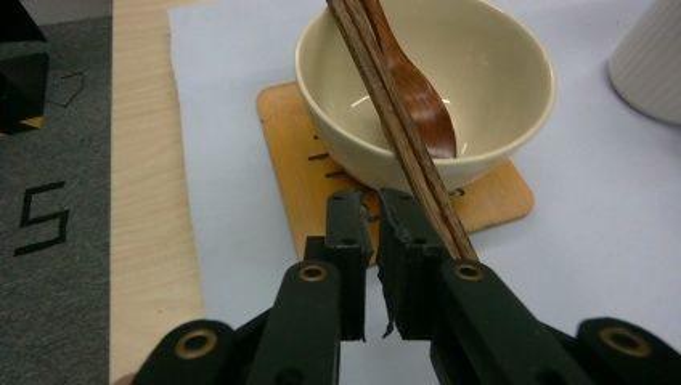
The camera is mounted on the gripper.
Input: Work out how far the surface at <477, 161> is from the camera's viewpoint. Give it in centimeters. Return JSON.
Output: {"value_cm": 13.5}
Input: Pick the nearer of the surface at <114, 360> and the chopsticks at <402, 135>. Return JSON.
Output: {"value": "chopsticks at <402, 135>"}
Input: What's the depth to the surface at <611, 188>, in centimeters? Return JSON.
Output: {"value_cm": 21.0}
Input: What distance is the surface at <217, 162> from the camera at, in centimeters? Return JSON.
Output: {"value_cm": 21.6}
